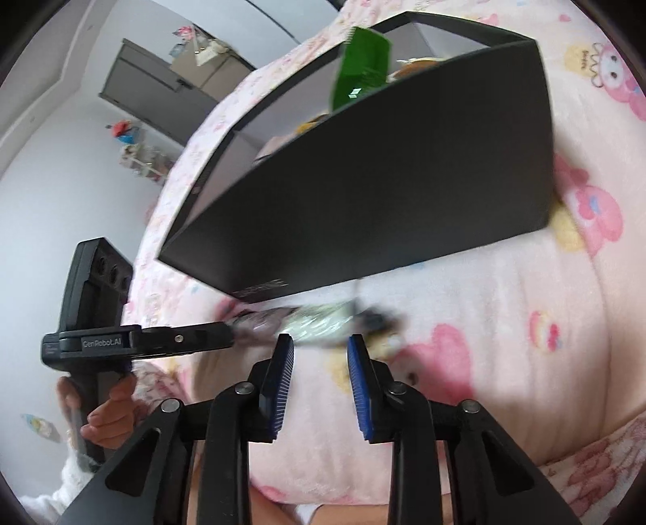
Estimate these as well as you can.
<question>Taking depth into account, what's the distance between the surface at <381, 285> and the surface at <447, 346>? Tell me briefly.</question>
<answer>The Euclidean distance from the surface at <381, 285> to the surface at <447, 346> measures 5.9 cm.</answer>
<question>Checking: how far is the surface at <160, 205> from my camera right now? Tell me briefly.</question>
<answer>Looking through the camera, the surface at <160, 205> is about 102.6 cm away.</answer>
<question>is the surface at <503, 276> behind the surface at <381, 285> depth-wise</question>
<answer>nope</answer>
